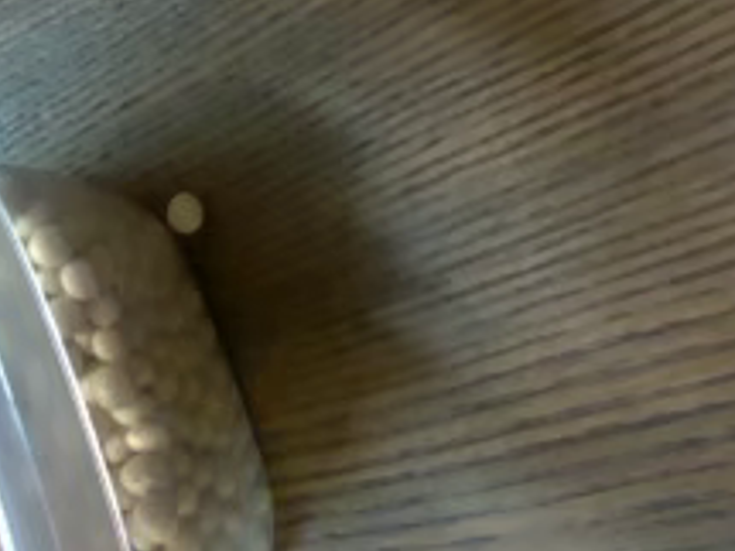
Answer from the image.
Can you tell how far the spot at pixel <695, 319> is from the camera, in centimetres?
15.9 cm
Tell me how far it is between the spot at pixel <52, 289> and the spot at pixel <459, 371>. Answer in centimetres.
6.2 cm
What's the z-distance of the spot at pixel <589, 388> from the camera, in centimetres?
16.6 cm
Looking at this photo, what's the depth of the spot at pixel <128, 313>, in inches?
6.3 in
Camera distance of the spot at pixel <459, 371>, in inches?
6.8 in
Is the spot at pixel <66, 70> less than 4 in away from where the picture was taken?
no
